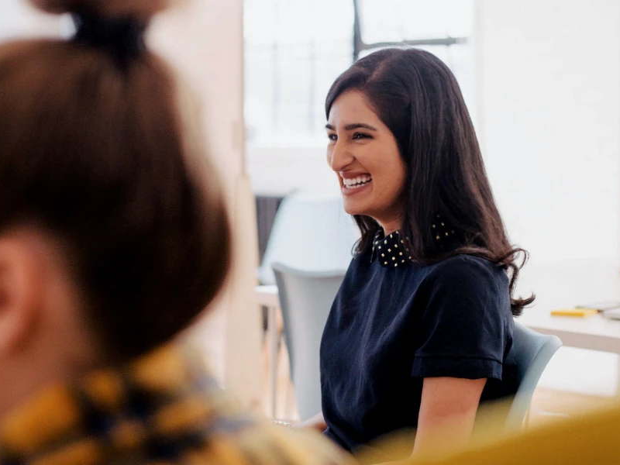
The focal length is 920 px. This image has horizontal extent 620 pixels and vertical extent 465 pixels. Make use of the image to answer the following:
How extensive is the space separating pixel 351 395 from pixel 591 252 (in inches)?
134

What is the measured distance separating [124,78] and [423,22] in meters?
5.34

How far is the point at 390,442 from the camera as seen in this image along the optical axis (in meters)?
1.48

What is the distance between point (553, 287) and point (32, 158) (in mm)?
2401

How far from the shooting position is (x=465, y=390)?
1407 millimetres

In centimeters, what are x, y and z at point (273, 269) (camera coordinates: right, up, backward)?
(-10, -11, -265)

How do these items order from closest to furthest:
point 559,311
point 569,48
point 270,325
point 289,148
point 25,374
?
point 25,374
point 559,311
point 270,325
point 569,48
point 289,148

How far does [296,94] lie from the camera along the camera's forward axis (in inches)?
248

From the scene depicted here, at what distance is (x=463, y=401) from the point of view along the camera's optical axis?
1.40 m

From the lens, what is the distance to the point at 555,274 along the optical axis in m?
3.02

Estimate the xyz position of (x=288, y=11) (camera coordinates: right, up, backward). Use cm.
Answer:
(-15, 151, -628)

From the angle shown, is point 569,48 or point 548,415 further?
point 569,48

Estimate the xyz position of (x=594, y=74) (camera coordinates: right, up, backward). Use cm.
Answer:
(141, 78, -457)

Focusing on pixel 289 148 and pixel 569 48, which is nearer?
pixel 569 48

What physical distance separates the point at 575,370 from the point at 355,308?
10.6 ft

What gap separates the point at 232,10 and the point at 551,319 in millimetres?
2081

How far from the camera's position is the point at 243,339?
139 inches

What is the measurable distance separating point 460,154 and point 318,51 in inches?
185

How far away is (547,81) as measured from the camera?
4.72 meters

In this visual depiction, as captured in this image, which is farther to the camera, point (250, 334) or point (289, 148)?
point (289, 148)

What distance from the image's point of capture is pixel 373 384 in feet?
4.98

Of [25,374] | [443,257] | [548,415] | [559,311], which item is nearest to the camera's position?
[548,415]

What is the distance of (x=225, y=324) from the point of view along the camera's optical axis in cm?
361
